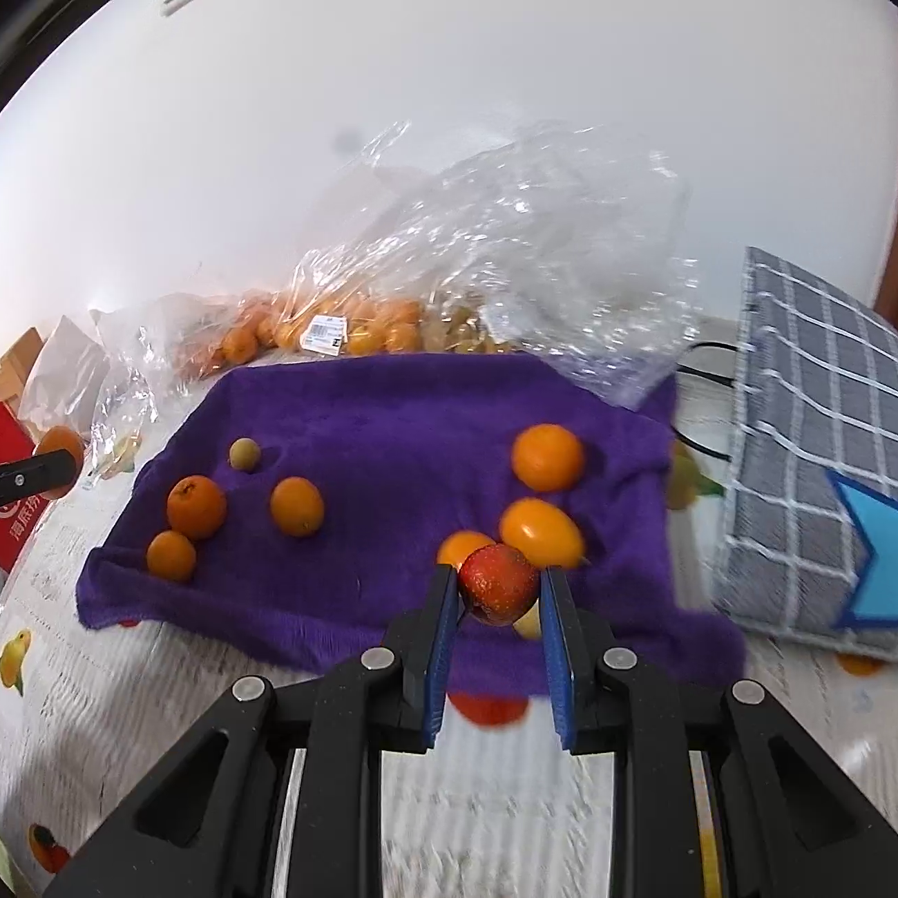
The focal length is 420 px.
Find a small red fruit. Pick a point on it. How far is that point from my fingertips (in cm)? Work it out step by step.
Where the fingertips would meet: pixel (502, 586), depth: about 12.9 cm
Small red fruit: pixel (499, 584), depth: about 10.9 cm
Ahead = object depth - fingertip depth = 10.9 - 12.9 = -2.0 cm
Right of the fingertips: about -0.1 cm
Down from the fingertips: about -0.6 cm
Distance = sqrt(ahead^2 + right^2 + down^2) = sqrt((-2.0)^2 + (-0.1)^2 + (-0.6)^2) = 2.1 cm
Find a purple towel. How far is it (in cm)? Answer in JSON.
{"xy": [403, 444], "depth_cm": 27.7}
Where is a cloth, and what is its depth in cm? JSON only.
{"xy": [833, 391], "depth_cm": 23.4}
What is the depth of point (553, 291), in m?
0.29
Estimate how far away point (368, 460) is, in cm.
27.0
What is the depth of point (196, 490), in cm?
21.4
